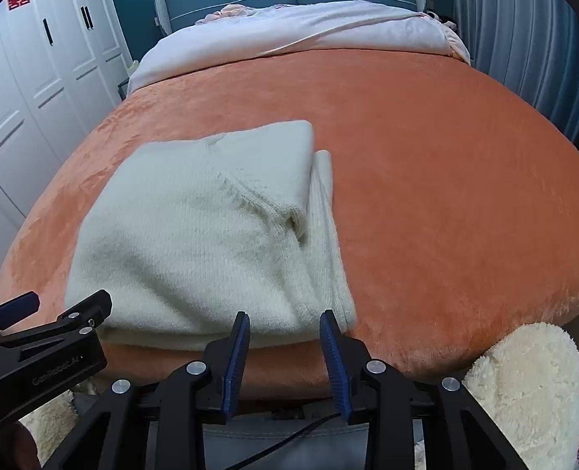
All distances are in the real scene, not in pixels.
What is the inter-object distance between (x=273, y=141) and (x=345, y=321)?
0.563 feet

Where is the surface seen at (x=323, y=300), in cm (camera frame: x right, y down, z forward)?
(2.0, 3.9, 14.9)

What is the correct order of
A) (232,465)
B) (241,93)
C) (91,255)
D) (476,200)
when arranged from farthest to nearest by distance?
(241,93) → (476,200) → (91,255) → (232,465)

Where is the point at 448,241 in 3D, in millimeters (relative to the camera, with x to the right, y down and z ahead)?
(164, 4, 228)

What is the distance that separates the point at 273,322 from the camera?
0.502 feet

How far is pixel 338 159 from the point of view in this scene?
1.055 feet

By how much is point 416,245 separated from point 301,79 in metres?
0.550

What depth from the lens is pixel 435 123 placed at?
39.4 centimetres

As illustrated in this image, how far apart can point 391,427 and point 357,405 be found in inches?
0.57

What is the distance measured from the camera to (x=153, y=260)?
0.164 m

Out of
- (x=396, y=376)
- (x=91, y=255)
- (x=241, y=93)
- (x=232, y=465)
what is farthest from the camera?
(x=241, y=93)

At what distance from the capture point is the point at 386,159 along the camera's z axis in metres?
0.317

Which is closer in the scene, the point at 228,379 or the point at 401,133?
the point at 228,379

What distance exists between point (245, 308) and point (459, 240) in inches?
8.84

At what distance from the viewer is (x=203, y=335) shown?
0.172 m

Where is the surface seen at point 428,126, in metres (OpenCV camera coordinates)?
(0.249, -0.201, 0.384)

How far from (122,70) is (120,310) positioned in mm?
2225

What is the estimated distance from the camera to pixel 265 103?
47.8cm

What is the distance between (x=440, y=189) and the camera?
27.7cm

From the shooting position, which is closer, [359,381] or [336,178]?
[359,381]

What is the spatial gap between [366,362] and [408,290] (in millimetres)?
150

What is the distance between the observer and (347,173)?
30.1 cm

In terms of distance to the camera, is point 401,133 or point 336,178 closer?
point 336,178
